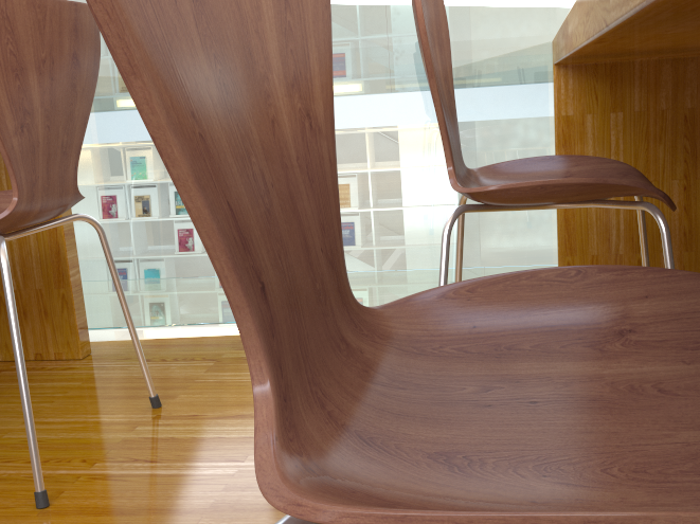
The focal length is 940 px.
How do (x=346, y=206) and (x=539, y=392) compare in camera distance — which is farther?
(x=346, y=206)

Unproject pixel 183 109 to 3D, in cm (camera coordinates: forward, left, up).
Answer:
(35, 6, 6)

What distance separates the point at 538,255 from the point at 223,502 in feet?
3.37

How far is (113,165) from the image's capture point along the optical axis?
2.11 metres

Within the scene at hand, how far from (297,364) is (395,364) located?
0.40ft

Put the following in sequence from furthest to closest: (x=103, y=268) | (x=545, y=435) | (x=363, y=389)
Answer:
(x=103, y=268) > (x=363, y=389) > (x=545, y=435)

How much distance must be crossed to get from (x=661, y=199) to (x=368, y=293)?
937 mm

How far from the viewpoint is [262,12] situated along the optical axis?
510mm

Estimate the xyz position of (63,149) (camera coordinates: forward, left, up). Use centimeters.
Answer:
(146, 44, 17)

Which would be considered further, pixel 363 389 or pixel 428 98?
pixel 428 98

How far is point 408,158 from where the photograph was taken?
2.03 m

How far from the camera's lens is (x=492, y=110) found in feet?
6.55

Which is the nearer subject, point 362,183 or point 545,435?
point 545,435

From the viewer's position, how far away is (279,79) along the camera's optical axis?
513mm

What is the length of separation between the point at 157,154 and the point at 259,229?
1.73m

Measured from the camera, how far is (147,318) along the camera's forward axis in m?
2.16

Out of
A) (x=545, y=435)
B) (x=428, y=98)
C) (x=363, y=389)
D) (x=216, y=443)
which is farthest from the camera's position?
(x=428, y=98)

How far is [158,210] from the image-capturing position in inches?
83.3

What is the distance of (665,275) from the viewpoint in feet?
2.04

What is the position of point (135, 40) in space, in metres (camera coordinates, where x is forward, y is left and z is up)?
(0.31, 0.07, 0.07)

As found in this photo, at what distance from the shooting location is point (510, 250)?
6.71ft

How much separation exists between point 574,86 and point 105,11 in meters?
1.72

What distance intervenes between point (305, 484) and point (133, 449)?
3.98 ft
